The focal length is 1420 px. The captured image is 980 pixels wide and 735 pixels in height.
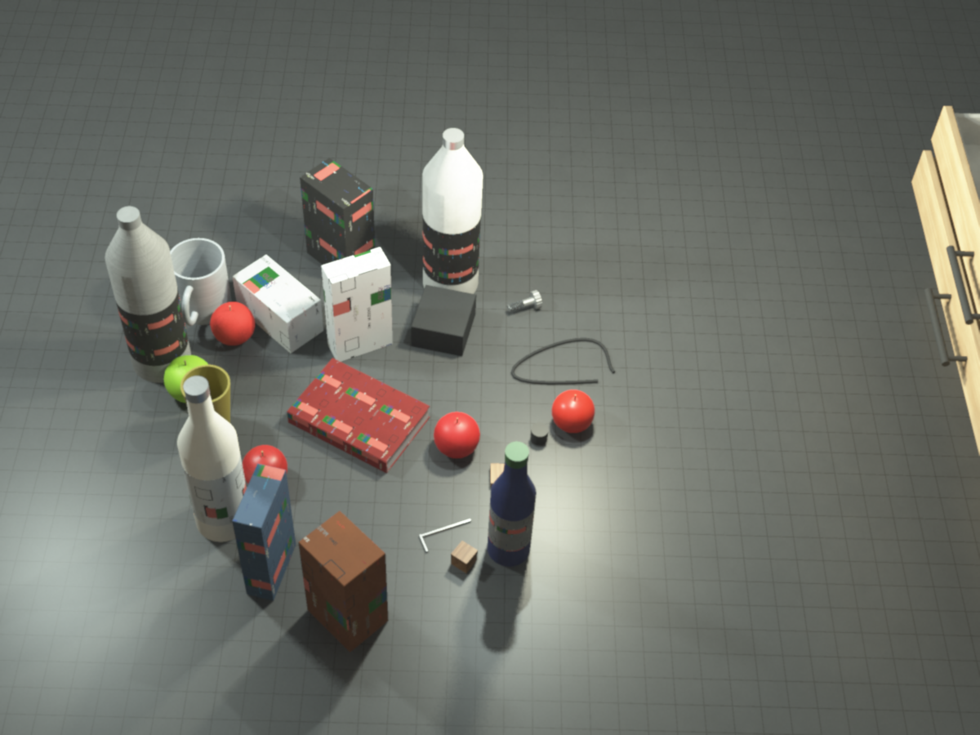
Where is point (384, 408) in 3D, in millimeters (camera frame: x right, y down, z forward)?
(-154, 60, 2065)

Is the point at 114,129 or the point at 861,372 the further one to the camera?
the point at 114,129

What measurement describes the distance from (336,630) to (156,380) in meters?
0.516

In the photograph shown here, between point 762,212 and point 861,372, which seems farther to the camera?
point 762,212

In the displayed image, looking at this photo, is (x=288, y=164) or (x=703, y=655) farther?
(x=288, y=164)

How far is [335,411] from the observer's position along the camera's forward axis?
6.757ft

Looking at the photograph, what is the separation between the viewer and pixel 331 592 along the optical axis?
176.5cm

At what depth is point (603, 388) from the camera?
7.015ft

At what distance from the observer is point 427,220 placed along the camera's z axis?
2117mm

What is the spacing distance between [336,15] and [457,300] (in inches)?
31.05

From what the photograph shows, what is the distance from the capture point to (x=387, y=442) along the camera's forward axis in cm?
202.8

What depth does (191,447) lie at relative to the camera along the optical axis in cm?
179.4

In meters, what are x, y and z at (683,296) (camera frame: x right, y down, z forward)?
(0.308, -0.113, 2.259)

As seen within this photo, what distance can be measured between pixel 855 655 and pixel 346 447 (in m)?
0.756

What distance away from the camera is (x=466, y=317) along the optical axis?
7.065 ft

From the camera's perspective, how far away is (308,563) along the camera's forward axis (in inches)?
69.67

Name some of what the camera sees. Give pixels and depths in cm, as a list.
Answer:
- bottle (512, 510): 183.0 cm
- cap (539, 434): 205.2 cm
